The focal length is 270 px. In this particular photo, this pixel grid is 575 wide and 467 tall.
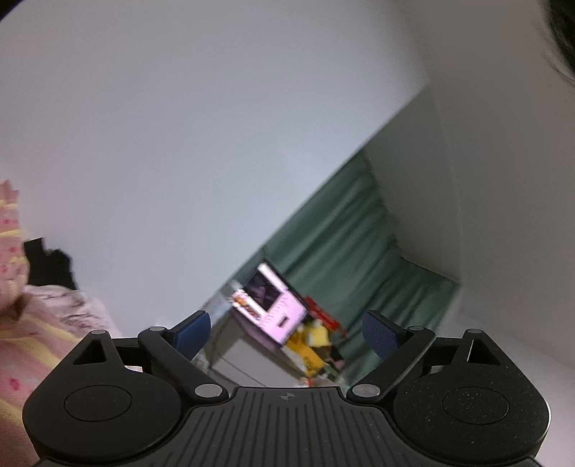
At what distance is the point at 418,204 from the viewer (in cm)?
159.4

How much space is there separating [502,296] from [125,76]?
92.83 inches

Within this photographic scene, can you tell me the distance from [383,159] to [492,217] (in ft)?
2.526

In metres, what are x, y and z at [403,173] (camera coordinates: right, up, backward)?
(0.713, 0.441, -1.507)

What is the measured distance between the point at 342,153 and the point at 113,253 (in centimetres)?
48.9

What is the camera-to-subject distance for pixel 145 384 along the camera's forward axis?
0.058 m

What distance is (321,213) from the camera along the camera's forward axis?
58.48 inches

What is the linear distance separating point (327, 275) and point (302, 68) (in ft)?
4.428

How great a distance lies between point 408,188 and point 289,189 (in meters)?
1.328

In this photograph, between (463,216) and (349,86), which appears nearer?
(349,86)

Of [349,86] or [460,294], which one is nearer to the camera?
[349,86]

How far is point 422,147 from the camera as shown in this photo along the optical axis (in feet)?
4.145

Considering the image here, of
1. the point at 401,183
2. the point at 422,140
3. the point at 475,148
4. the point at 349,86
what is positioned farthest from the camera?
the point at 401,183

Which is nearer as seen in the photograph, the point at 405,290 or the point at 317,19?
the point at 317,19

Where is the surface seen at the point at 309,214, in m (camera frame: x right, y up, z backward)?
(0.125, 0.169, -1.480)

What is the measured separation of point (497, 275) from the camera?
1.466 m

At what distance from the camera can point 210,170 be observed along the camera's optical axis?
0.398 metres

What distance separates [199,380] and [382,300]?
205.7 centimetres

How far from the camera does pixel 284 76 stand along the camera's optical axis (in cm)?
41.6

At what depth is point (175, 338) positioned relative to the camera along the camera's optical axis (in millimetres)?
91

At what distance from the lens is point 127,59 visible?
25.1 centimetres

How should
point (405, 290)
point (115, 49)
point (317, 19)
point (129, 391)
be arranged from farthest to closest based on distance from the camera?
1. point (405, 290)
2. point (317, 19)
3. point (115, 49)
4. point (129, 391)

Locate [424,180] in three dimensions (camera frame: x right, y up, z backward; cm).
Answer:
(82.4, 38.3, -142.6)
